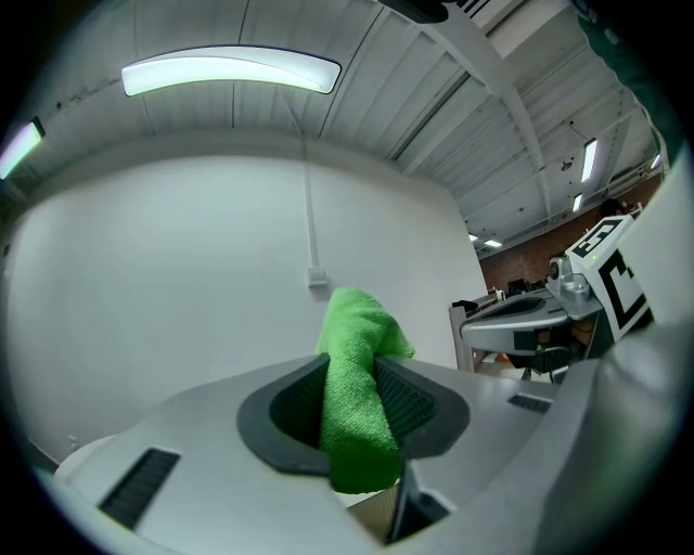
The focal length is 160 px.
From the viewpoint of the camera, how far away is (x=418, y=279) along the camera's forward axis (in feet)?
3.456

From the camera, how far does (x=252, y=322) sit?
58.8cm

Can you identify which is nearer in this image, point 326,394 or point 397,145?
point 326,394

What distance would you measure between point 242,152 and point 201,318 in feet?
3.240

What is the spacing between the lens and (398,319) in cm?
89.2

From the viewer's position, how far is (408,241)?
3.674 ft

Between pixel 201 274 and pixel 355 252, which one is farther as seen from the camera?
pixel 355 252

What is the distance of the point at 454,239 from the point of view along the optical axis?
4.880ft

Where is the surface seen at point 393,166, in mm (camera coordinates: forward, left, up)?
(1400, -437, 1072)

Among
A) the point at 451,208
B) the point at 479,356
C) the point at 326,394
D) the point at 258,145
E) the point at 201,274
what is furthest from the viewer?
the point at 451,208

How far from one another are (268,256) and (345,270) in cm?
38.0

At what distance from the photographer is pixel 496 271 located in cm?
470.9

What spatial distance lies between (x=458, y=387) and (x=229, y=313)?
732mm

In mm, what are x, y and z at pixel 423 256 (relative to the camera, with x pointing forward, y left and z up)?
(1150, -558, 142)

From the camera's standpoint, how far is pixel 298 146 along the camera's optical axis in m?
0.974

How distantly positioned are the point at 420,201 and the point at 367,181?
58.7 centimetres

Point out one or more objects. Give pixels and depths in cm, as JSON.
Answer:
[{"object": "green cloth", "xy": [357, 403], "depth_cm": 8.7}]

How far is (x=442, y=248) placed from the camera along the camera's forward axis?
1.315m
